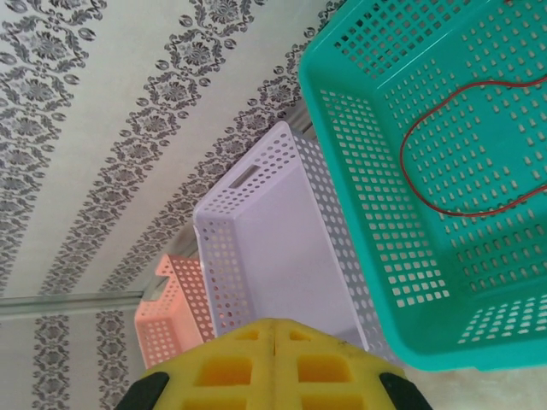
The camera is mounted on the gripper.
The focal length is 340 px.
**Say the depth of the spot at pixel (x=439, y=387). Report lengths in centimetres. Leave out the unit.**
34.3

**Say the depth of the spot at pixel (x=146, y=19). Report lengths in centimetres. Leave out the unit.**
33.4

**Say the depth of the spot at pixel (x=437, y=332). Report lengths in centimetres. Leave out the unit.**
28.3

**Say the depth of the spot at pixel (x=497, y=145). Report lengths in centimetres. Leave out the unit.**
32.5

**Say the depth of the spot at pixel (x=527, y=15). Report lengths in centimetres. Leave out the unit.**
31.7

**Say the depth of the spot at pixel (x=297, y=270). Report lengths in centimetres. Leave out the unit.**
50.3

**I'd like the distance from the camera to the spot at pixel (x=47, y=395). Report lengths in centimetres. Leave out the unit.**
73.6

